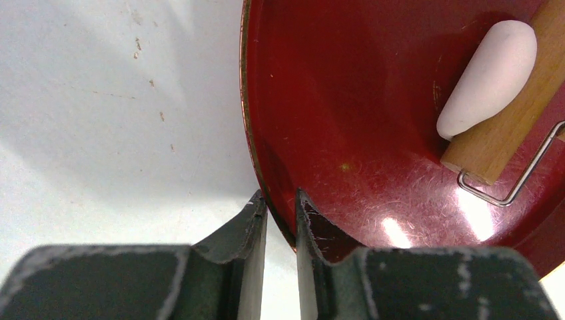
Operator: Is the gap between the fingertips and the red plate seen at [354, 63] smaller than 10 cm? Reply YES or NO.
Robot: YES
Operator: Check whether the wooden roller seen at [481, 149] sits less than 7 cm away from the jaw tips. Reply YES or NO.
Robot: NO
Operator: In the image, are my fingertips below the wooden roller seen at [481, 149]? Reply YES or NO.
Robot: YES
